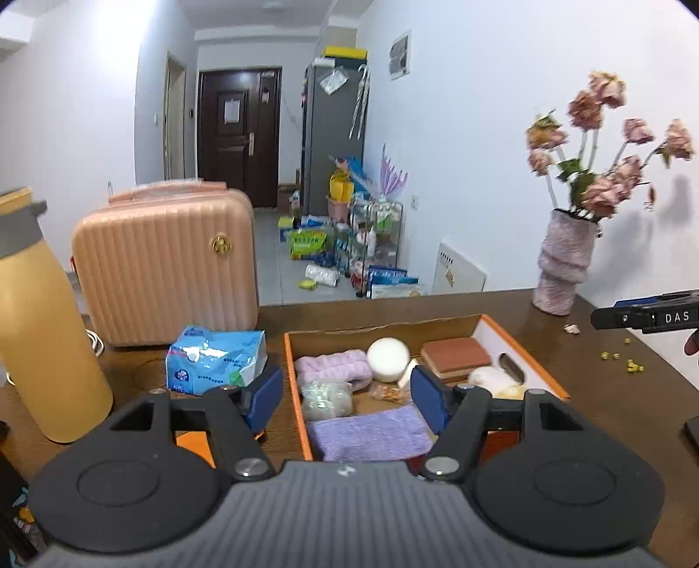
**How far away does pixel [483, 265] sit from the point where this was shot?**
About 132.6cm from the camera.

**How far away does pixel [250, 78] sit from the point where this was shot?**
About 371.8cm from the camera.

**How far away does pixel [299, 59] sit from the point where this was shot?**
About 371.5cm from the camera.

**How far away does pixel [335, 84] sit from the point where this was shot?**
About 255.0cm from the camera.

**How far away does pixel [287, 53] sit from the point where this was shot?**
About 362.8cm from the camera.

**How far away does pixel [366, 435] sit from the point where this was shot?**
About 33.2cm from the camera.

